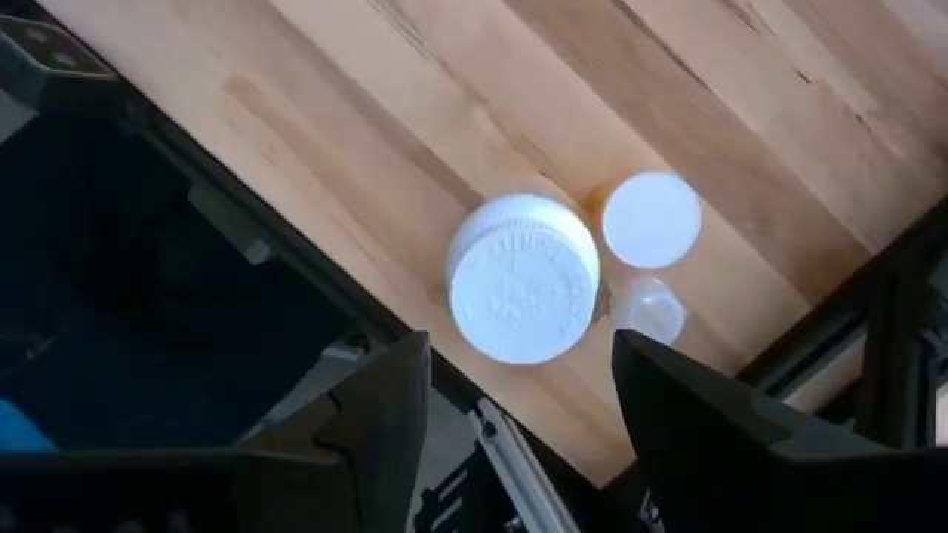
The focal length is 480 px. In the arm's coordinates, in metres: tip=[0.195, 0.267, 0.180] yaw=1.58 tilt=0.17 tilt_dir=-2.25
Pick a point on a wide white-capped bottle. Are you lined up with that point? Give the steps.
Wide white-capped bottle: pixel (522, 298)
Spot straight below the gripper: (538, 277)
Offset right in the picture ≈ -0.005 m
Offset up in the picture ≈ -0.007 m
Picture right, in the arm's axes = (cos(yaw), sin(yaw)) = (cos(1.58), sin(1.58)) = (-0.009, 1.000)
Picture up, in the arm's axes = (-sin(yaw), cos(yaw)) = (-1.000, -0.009)
Move = offset right * picture right + offset up * picture up = -0.005 * (-0.009, 1.000) + (-0.007) * (-1.000, -0.009) = (0.007, -0.005) m
New position = tip + move = (0.195, 0.267) + (0.007, -0.005) = (0.202, 0.262) m
Length of the move = sqrt(0.007^2 + (-0.005)^2) = 0.009 m
Lined up (within 0.02 m)? 0.009 < 0.02, so yes
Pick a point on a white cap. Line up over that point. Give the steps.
White cap: pixel (651, 221)
Spot straight below the gripper: (538, 277)
Offset right in the picture ≈ 0.050 m
Offset up in the picture ≈ 0.011 m
Picture right, in the arm's axes = (cos(yaw), sin(yaw)) = (cos(1.58), sin(1.58)) = (-0.009, 1.000)
Picture up, in the arm's axes = (-sin(yaw), cos(yaw)) = (-1.000, -0.009)
Move = offset right * picture right + offset up * picture up = 0.050 * (-0.009, 1.000) + 0.011 * (-1.000, -0.009) = (-0.011, 0.050) m
New position = tip + move = (0.195, 0.267) + (-0.011, 0.050) = (0.184, 0.317) m
Length of the move = sqrt((-0.011)^2 + 0.050^2) = 0.051 m
Lined up to begin with (within 0.02 m)? 0.051 >= 0.02, so no
